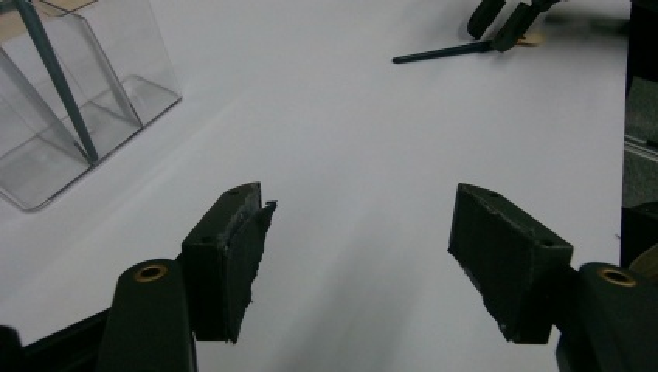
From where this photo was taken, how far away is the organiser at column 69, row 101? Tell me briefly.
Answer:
Its depth is about 18.7 cm.
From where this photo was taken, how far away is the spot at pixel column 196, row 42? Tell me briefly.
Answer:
Its depth is about 31.2 cm.
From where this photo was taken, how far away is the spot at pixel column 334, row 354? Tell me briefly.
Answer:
Its depth is about 16.0 cm.
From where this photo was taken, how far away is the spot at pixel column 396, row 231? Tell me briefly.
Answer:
Its depth is about 20.1 cm.
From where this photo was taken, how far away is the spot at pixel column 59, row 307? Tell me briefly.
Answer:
Its depth is about 16.7 cm.
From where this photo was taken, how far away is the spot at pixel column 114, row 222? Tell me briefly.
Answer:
Its depth is about 19.6 cm.
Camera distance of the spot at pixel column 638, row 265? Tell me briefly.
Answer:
29.5 cm or so.
